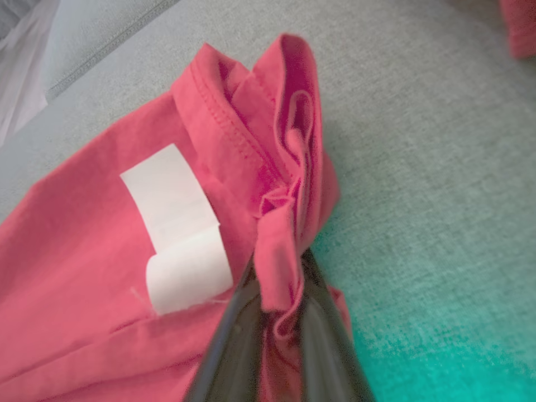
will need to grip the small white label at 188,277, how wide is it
That'd be about 2.7 centimetres.
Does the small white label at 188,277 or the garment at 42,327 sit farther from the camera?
The garment, it's more distant.
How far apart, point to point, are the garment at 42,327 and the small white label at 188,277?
About 7.6 centimetres, straight-line.
